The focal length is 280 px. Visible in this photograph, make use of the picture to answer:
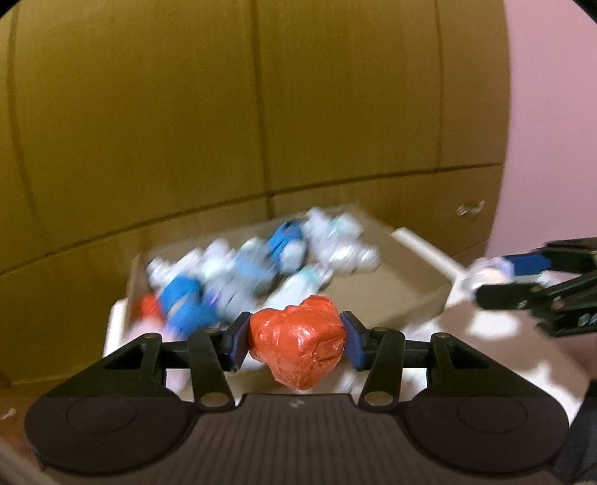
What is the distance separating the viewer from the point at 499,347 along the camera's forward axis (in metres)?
0.21

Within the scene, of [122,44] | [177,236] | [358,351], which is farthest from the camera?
[177,236]

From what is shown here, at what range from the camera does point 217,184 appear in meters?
0.31

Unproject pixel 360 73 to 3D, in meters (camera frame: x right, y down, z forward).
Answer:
(0.081, -0.240, 0.313)

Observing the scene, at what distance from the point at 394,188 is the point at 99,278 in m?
0.47

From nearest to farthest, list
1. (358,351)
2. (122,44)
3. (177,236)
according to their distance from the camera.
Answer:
(358,351) → (122,44) → (177,236)

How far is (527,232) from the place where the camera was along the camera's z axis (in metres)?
0.55

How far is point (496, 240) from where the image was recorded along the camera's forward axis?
0.65 m

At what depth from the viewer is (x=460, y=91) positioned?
1.313ft

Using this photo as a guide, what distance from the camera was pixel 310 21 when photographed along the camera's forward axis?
25.1 centimetres

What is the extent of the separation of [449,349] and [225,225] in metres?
0.30

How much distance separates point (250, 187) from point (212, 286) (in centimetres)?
13.5

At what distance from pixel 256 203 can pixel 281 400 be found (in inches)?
11.98

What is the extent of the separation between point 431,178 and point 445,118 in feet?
0.39

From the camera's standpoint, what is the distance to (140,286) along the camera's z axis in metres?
0.26

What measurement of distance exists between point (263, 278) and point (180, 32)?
0.28 m

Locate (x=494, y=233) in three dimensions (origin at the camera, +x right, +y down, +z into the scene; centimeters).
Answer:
(54.9, -5.3, 64.9)

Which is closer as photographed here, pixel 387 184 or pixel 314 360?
pixel 314 360

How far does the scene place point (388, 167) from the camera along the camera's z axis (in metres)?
0.41

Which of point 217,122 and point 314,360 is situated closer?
point 314,360

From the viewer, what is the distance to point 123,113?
22.1cm

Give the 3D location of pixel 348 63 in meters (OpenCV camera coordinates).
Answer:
(0.063, -0.245, 0.300)
